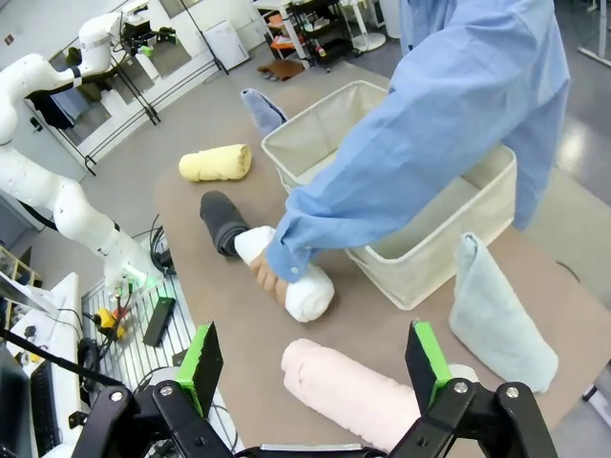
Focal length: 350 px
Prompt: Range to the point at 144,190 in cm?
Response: Somewhere near 288.5 cm.

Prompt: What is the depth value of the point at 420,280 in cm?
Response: The camera is 49.3 cm from the point at 420,280.

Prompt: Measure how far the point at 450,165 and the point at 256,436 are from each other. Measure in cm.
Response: approx 50.0 cm

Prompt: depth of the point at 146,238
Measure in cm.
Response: It's 115.9 cm away.

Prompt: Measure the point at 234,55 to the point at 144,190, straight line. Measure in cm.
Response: That's roughly 208.7 cm.

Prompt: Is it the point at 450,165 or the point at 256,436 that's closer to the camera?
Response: That would be the point at 450,165.

